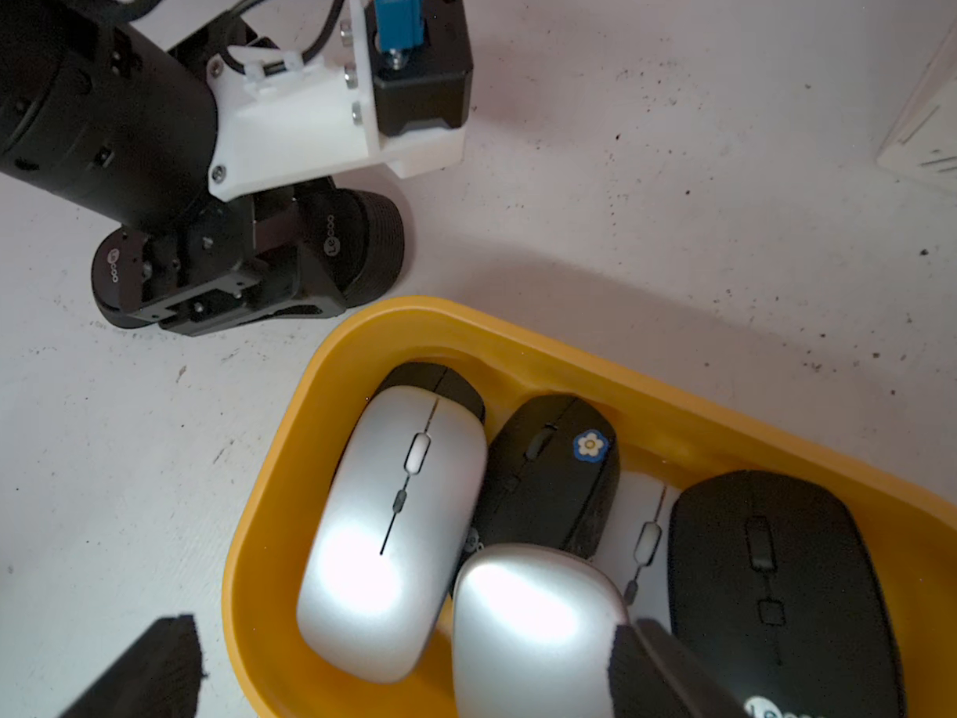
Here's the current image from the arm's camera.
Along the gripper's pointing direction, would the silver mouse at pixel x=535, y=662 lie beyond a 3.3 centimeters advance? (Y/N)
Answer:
Y
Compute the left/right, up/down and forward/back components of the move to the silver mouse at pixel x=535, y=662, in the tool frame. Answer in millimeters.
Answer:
right: 38 millimeters, down: 73 millimeters, forward: 49 millimeters
